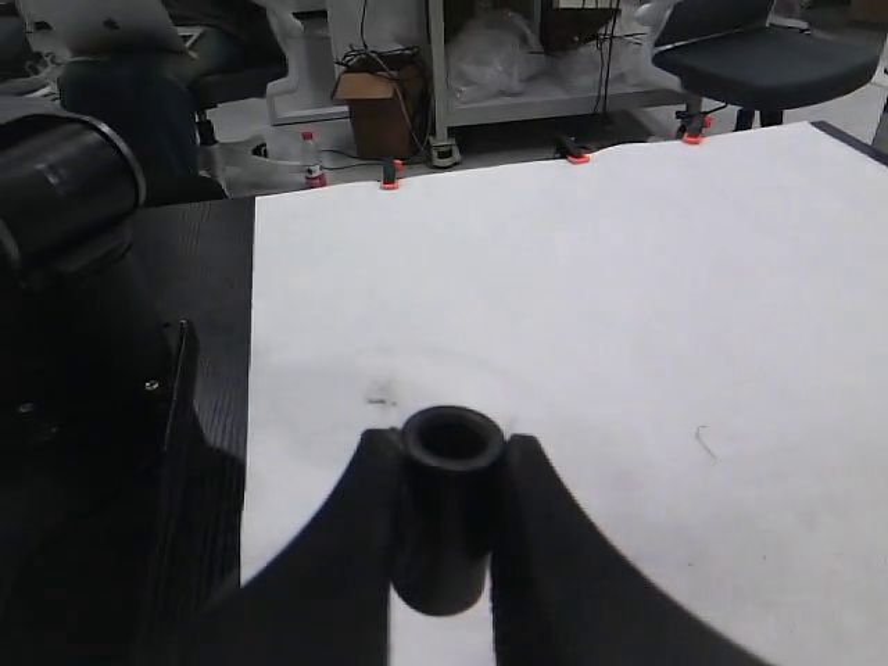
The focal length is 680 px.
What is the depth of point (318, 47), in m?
2.870
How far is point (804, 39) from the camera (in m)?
2.014
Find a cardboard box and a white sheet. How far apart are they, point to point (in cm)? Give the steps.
Cardboard box: pixel (378, 96), depth ≈ 218.6 cm
White sheet: pixel (661, 308), depth ≈ 47.9 cm
Offset in the image plane ≈ 77.0 cm
Depth offset = 218.6 − 47.9 = 170.7 cm
Distance = √(offset in the image plane² + depth offset²) = √(77.0² + 170.7²) = 187.3 cm
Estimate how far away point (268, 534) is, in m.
0.339
